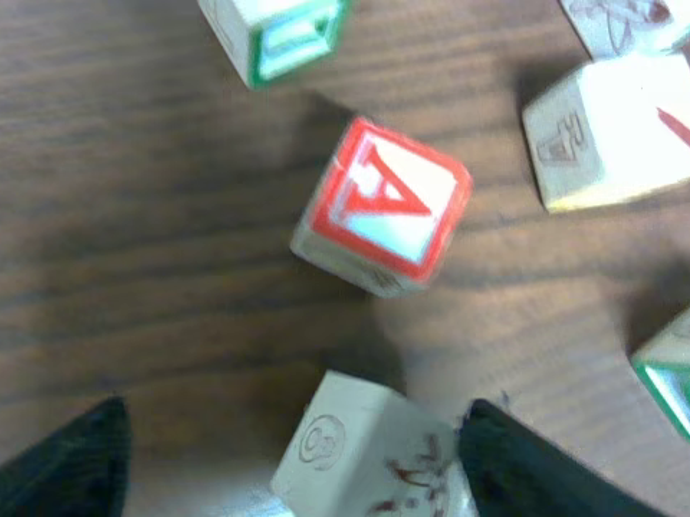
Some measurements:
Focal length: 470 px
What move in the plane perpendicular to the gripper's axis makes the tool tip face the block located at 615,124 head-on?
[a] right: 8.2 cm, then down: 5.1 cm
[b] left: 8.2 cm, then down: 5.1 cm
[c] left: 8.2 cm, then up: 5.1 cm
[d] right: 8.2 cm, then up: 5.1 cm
[d]
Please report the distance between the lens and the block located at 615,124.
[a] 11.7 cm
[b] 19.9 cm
[a]
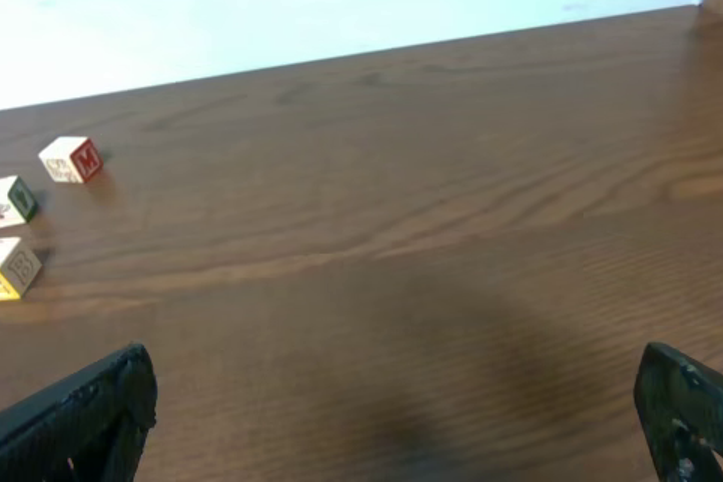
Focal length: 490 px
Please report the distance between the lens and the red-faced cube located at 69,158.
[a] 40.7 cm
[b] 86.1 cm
[a]
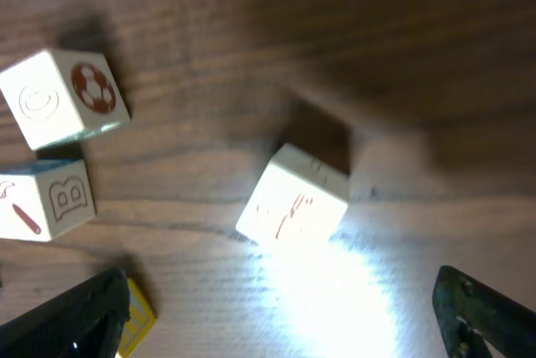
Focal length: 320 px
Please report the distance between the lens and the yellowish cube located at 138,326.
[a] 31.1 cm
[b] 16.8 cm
[b]
